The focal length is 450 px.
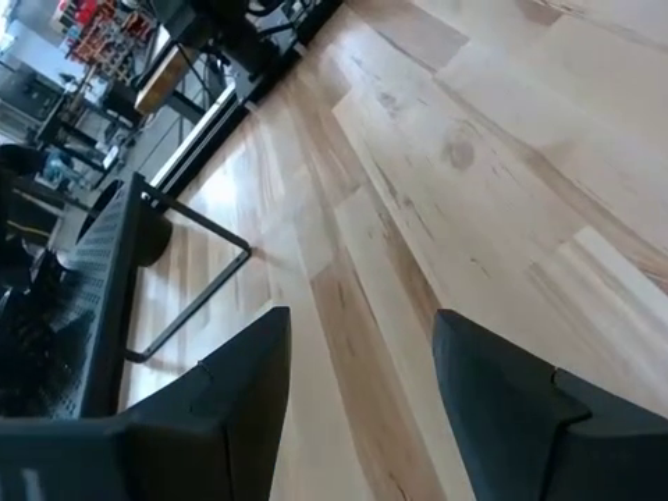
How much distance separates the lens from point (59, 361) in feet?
0.958

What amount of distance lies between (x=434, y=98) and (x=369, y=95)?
9.6 cm

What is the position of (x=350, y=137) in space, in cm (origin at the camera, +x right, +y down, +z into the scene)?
(1.5, -10.9, 43.6)

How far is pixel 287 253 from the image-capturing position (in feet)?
1.375

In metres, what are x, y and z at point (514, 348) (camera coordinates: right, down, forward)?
(0.034, 0.018, 0.084)

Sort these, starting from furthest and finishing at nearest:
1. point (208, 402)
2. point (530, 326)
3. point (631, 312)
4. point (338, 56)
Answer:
1. point (338, 56)
2. point (530, 326)
3. point (631, 312)
4. point (208, 402)

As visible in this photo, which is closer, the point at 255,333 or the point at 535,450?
the point at 535,450

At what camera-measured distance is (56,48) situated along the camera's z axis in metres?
3.872

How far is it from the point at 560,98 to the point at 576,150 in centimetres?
4.6

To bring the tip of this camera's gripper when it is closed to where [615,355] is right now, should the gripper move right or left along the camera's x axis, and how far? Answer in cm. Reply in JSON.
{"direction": "right", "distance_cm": 11.2}

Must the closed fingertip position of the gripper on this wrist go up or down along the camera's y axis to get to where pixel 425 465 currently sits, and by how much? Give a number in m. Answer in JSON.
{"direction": "down", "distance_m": 0.090}

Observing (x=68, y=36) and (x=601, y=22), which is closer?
(x=601, y=22)

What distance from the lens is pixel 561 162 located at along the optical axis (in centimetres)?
25.6

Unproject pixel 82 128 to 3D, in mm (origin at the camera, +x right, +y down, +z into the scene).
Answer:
(-2604, -1261, 4617)

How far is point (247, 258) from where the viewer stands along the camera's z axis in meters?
0.469

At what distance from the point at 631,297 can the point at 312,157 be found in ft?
1.100

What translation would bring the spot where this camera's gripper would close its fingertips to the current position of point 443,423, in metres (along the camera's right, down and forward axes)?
(0.048, 0.070, 0.124)

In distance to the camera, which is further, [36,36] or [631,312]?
[36,36]

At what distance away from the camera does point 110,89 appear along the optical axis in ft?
14.045

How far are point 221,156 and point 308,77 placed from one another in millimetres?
188

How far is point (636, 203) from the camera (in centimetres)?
21.6

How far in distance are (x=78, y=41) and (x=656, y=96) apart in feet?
15.448

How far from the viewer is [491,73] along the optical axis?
0.333m

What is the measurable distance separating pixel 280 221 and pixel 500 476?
0.396 metres

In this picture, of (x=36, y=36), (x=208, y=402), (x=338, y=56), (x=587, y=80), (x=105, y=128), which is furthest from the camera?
(x=105, y=128)

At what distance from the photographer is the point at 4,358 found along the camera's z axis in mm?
290

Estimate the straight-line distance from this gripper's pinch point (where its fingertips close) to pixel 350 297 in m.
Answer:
0.220
